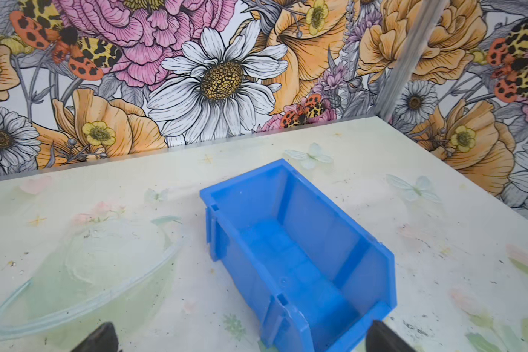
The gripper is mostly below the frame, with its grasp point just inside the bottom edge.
- the blue bin at column 311, row 269 approach-axis distance ahead of gripper (millimeters): 246
- the blue bin at column 311, row 269 left/right from fingers (millimeters): 111 to the right
